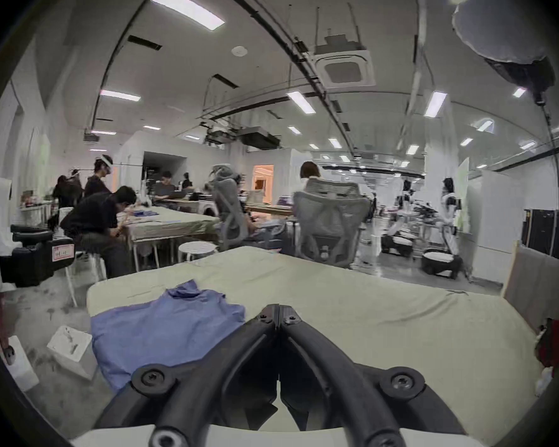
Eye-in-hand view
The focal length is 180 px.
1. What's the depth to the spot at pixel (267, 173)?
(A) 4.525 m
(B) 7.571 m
(B) 7.571 m
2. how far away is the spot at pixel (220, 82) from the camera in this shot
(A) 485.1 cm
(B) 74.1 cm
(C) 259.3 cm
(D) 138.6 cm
(A) 485.1 cm
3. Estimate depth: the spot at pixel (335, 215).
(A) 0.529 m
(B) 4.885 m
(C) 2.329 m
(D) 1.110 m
(D) 1.110 m
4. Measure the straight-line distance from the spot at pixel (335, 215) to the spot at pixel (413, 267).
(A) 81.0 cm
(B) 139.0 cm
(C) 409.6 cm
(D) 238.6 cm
(D) 238.6 cm
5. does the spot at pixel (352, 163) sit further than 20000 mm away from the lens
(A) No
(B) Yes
(A) No
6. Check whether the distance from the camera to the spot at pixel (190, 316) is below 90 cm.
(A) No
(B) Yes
(B) Yes
